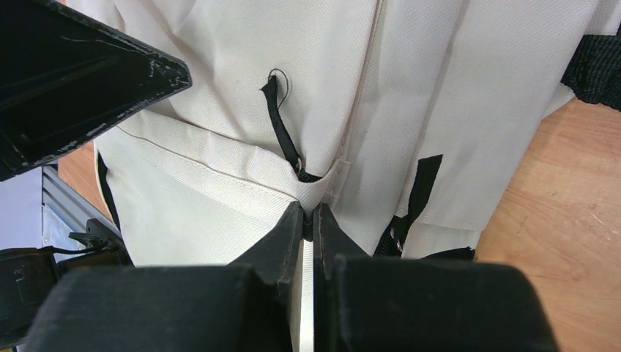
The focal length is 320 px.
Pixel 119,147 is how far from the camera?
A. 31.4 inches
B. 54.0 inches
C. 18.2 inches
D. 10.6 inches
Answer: D
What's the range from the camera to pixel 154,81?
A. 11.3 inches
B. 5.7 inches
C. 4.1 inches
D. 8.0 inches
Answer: B
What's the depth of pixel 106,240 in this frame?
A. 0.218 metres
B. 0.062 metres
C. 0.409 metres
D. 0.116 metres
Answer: C
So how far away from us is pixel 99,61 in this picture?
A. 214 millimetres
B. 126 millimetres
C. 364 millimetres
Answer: B
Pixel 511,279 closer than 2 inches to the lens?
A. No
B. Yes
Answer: B
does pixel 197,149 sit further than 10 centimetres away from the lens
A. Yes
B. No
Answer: A
